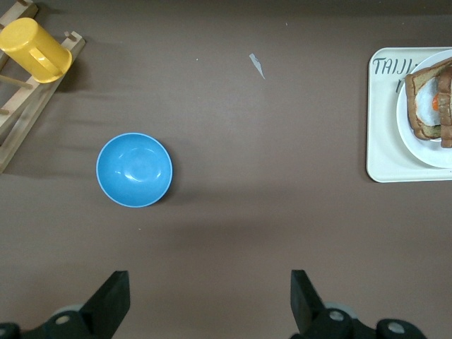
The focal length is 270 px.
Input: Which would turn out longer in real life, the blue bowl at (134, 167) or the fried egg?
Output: The blue bowl.
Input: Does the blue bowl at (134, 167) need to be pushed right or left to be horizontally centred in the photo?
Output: Right.
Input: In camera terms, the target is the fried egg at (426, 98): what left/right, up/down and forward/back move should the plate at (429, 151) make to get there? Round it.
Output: 2 inches to the left, 4 inches up, 2 inches back.
